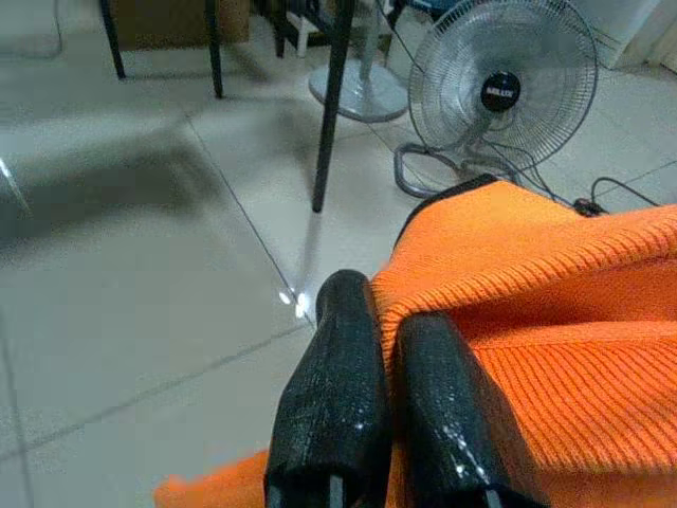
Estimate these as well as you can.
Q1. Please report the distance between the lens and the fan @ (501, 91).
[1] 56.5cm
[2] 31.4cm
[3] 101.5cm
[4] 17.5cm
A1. 3

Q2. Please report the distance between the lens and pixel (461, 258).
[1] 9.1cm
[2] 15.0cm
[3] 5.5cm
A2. 1

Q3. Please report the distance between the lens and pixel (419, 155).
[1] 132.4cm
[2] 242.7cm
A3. 1

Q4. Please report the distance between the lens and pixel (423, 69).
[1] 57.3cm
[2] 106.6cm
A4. 2

